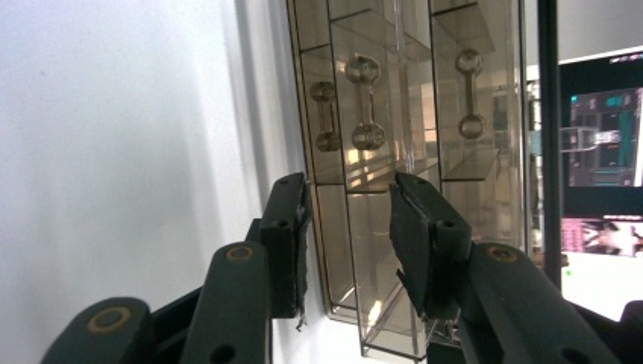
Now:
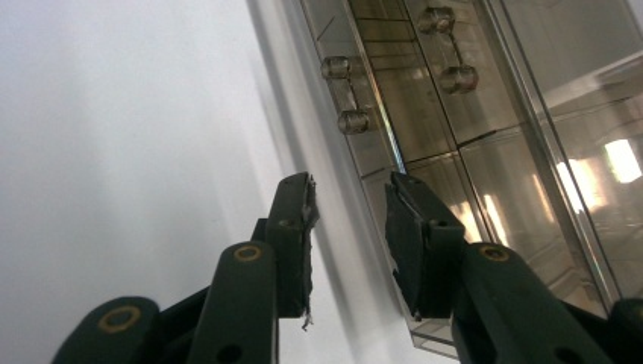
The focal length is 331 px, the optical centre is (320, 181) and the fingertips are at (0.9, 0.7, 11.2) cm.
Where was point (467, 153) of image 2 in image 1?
[449, 189]
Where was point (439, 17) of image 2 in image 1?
[475, 62]
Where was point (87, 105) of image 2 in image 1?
out of view
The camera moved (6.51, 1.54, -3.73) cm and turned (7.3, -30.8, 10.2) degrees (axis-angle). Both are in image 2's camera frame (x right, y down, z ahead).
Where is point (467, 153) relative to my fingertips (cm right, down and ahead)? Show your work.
Match in image 1: (449, 189)
Lens distortion: small
Without the rotation = (449, 189) rotated by (-7.3, 30.8, -10.2) degrees = (751, 191)
Disparity in x = 751 - 467 = 284 px
Pixels from centre = 751 - 320 = 431 px
Depth = (focal length · move right - pixels from centre · move ahead) / disparity = (331 · 6.51 - 431 · (-3.73)) / 284 = (2154.81 - (-1607.63)) / 284 = 3762.44 / 284 = 13.2 cm
Right of the camera = (x - centre x) · depth / focal length = (467 - 320) · 13.2 / 331 = 5.9 cm
Down from the camera = (y - centre y) · depth / focal length = (153 - 181) · 13.2 / 331 = -1.1 cm
Offset = (right, down, depth) - fingertips = (5.9, -1.1, 13.2) - (0.9, 0.7, 11.2) = (5.0, -1.8, 2.0) cm
Between the fingers? no
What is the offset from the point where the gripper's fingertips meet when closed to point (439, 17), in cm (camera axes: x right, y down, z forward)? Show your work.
Match in image 1: (475, 62)
Lens distortion: small
Without the rotation = (475, 62) rotated by (-7.3, 30.8, -10.2) degrees = (742, 0)
Disparity in x = 742 - 439 = 303 px
Pixels from centre = 742 - 320 = 422 px
Depth = (focal length · move right - pixels from centre · move ahead) / disparity = (331 · 6.51 - 422 · (-3.73)) / 303 = (2154.81 - (-1574.06)) / 303 = 3728.87 / 303 = 12.3 cm
Right of the camera = (x - centre x) · depth / focal length = (439 - 320) · 12.3 / 331 = 4.4 cm
Down from the camera = (y - centre y) · depth / focal length = (17 - 181) · 12.3 / 331 = -6.1 cm
Offset = (right, down, depth) - fingertips = (4.4, -6.1, 12.3) - (0.9, 0.7, 11.2) = (3.5, -6.8, 1.1) cm
Between the fingers? no
